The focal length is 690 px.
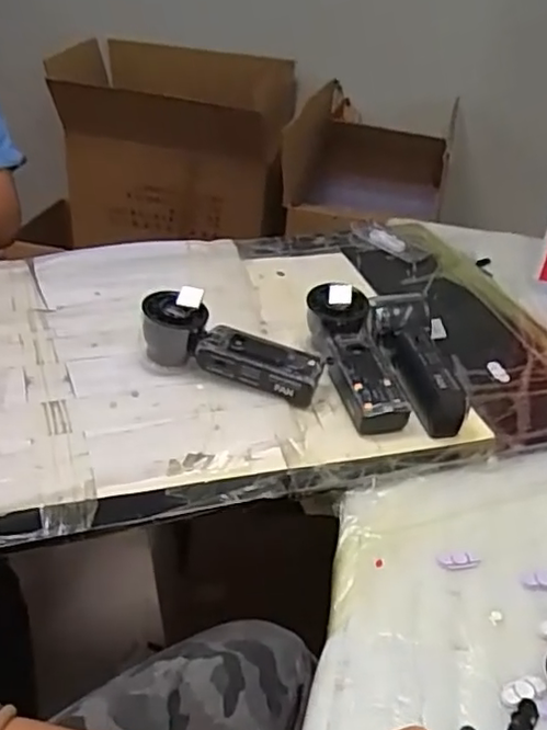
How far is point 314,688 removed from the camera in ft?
1.322

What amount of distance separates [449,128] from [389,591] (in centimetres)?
154.8

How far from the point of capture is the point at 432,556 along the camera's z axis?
0.485 metres

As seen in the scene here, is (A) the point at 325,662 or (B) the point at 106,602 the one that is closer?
(A) the point at 325,662

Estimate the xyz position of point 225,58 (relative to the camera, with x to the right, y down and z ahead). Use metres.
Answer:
(-0.127, -0.797, 1.869)

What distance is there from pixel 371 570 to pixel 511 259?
0.638 metres

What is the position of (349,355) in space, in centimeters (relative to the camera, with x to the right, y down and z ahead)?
(6.7, -0.7, 62.3)

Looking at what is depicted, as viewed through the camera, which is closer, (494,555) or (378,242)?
(494,555)

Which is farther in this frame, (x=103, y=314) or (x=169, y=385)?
(x=103, y=314)

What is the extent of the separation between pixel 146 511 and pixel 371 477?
174 millimetres

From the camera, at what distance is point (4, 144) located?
930 mm

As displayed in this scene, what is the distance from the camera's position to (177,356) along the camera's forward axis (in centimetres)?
62.4

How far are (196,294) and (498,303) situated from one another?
1.251 ft

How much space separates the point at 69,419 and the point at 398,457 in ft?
0.886

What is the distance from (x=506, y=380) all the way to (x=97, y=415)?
0.380 meters

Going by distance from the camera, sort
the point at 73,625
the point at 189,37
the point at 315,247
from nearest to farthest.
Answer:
the point at 315,247 → the point at 73,625 → the point at 189,37

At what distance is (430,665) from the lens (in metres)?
0.415

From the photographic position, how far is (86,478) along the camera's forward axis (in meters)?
0.505

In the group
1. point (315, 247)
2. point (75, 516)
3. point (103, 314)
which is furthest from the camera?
point (315, 247)

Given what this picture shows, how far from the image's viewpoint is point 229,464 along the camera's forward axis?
53.3cm

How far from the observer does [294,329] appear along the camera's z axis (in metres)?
0.720

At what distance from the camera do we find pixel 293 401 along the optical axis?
1.972 feet

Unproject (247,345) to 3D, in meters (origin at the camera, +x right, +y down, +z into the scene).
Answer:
(-0.023, -0.016, 0.607)
